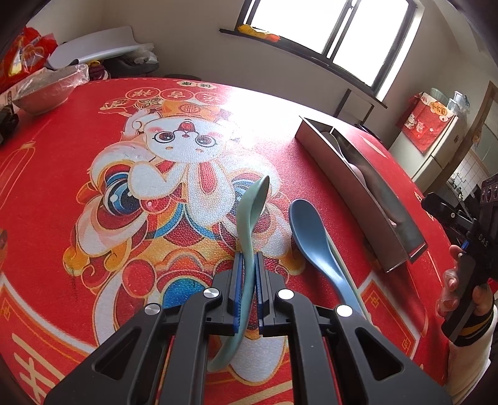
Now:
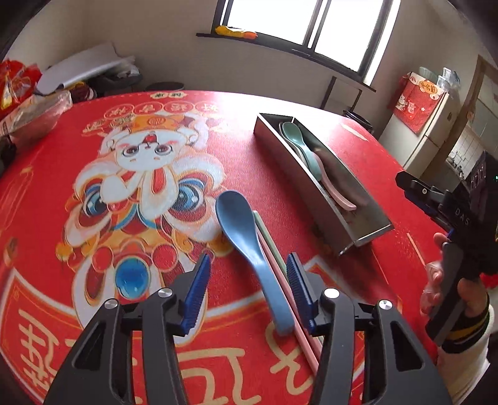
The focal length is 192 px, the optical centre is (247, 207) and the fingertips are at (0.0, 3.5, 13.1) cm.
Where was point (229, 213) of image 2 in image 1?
[302, 224]
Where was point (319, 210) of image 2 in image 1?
[372, 225]
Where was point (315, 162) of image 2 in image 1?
[360, 175]
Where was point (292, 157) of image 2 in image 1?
[346, 167]
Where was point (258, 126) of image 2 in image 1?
[301, 130]
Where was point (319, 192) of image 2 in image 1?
[376, 206]
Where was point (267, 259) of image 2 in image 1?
[344, 275]
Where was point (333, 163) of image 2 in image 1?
[373, 178]
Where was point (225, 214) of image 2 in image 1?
[298, 225]
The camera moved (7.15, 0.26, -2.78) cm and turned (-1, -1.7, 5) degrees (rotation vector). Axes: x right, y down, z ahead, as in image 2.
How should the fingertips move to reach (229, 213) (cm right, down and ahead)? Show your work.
In image 1: (302, 224)
Lens distortion: small
Without the rotation = (302, 224) rotated by (1, 1.7, -5) degrees = (309, 216)
Shift in x = 309 − 229 = 80 px
Pixels from centre = 309 − 247 = 62 px
Depth = (focal length × move right − pixels from centre × move ahead) ÷ shift = (192 × 7.15 − 62 × (-2.78)) ÷ 80 = (1372.8 − (-172.36)) ÷ 80 = 1545.16 ÷ 80 = 19.3 cm
Right of the camera = (x − centre x) × depth ÷ focal length = (229 − 247) × 19.3 ÷ 192 = -1.8 cm
Down from the camera = (y − centre y) × depth ÷ focal length = (213 − 207) × 19.3 ÷ 192 = 0.6 cm
From the fingertips = (right, down, depth) − fingertips = (-1.8, 0.6, 19.3) − (0.0, 3.5, 13.1) = (-1.8, -2.9, 6.2) cm
Between the fingers? no
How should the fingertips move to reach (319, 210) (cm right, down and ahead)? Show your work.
In image 1: (372, 225)
Lens distortion: too large to triangulate
Depth ≈ 21.6 cm
Right of the camera ≈ 8.5 cm
Down from the camera ≈ 0.4 cm
From the fingertips = (right, down, depth) − fingertips = (8.5, 0.4, 21.6) − (0.0, 3.5, 13.1) = (8.5, -3.1, 8.5) cm
Between the fingers? no
